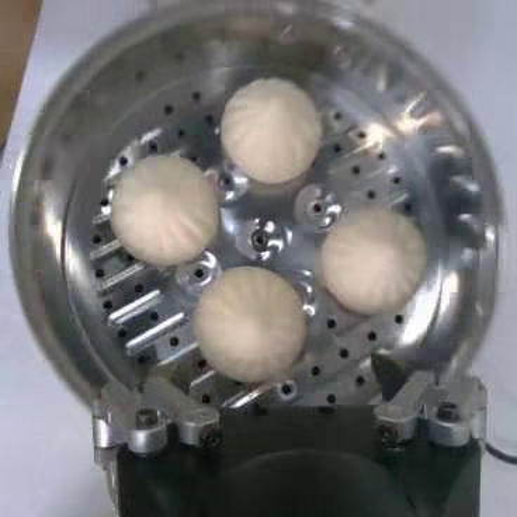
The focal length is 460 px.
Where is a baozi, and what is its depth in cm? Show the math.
Position in the image: (270, 129)
Edge pixels: (234, 93), (308, 167)
Span in pixels = √((308 − 234)² + (167 − 93)²) = 105 px
Real span ≈ 7.3 cm
Depth = focal length × real span ÷ span in pixels = 460 × 7.3 ÷ 105 = 32.0 cm
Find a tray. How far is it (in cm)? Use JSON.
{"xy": [259, 240], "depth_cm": 34.6}
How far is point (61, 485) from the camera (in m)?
0.439
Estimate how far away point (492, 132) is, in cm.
54.5
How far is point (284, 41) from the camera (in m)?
0.333
